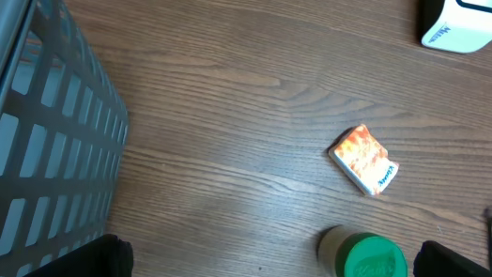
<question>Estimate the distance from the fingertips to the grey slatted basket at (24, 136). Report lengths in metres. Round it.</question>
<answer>0.12</answer>
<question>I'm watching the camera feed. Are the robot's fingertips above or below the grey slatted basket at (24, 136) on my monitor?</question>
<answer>below</answer>
